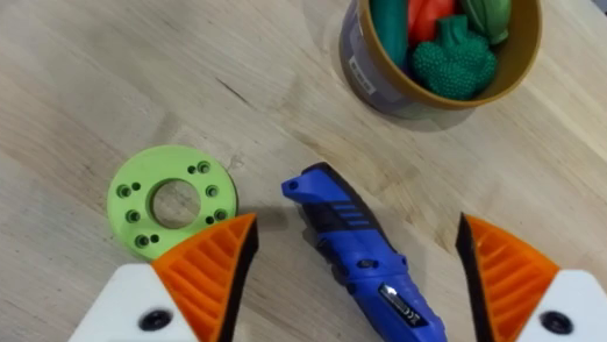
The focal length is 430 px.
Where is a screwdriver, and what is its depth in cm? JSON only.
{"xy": [370, 273], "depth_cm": 31.2}
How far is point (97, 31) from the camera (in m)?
0.32
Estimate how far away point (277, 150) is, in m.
0.34
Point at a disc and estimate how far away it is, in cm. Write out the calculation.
Position in the image: (172, 200)
Endpoints: (111, 224), (221, 166)
Size in the image = √((221 - 111)² + (224 - 166)²) = 124 px
True size ≈ 8.5 cm
Depth = focal length · true size / size in the image = 430 · 8.5 / 124 = 29.5 cm
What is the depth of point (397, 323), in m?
0.32
